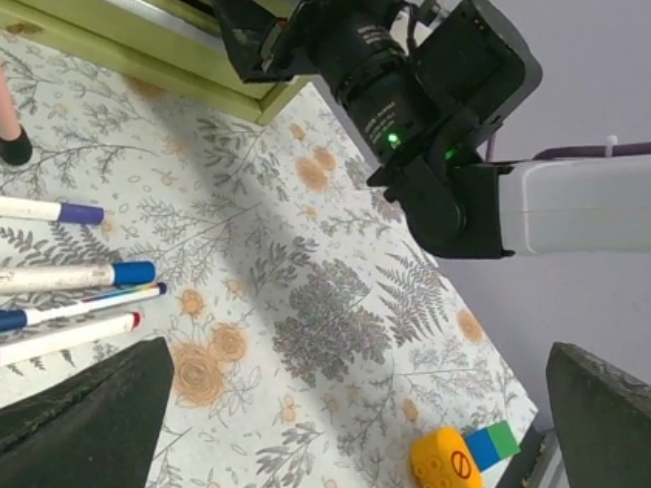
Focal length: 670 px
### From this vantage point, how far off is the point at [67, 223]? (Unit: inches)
That's 17.6 inches.

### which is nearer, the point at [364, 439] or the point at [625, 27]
Looks like the point at [364, 439].

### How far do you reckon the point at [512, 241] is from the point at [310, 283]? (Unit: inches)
I'd say 8.7 inches.

